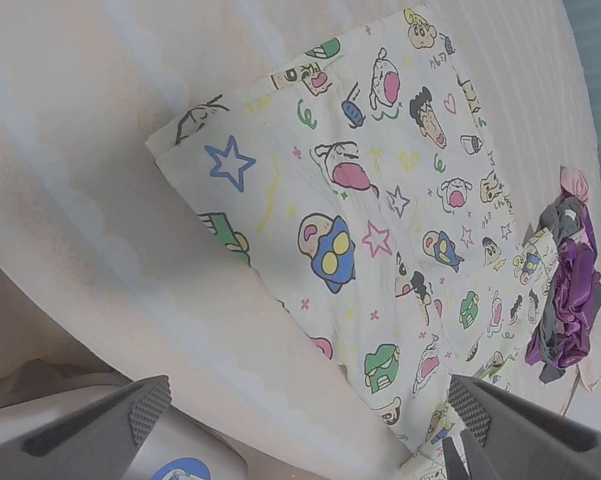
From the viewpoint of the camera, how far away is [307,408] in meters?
0.214

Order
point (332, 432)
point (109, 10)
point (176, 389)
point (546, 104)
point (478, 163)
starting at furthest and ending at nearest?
point (546, 104)
point (478, 163)
point (332, 432)
point (176, 389)
point (109, 10)

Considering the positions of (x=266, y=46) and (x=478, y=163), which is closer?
(x=266, y=46)

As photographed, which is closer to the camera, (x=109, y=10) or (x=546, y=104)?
(x=109, y=10)

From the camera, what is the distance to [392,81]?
0.228 meters

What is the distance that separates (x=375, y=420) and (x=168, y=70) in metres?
0.327

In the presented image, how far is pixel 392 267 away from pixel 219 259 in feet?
0.416

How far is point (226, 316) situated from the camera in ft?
0.570

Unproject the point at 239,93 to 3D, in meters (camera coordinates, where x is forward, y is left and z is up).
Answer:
(0.151, 0.034, 0.080)

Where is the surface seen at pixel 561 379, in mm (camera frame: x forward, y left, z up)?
(851, -1016, -548)

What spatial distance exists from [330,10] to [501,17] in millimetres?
381

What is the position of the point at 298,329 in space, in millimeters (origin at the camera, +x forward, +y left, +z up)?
(201, 1, -62)

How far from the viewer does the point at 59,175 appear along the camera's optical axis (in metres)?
0.121

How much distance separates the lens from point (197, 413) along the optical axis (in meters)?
0.180

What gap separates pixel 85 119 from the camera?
4.89 inches

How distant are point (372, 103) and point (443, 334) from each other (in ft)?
0.737

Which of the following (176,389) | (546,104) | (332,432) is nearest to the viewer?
(176,389)

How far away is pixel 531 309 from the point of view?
421mm

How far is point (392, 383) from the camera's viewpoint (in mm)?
246

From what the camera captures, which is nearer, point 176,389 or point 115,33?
point 115,33

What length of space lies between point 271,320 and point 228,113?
0.127 m

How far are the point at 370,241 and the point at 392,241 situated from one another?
2.3cm

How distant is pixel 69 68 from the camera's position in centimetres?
11.6
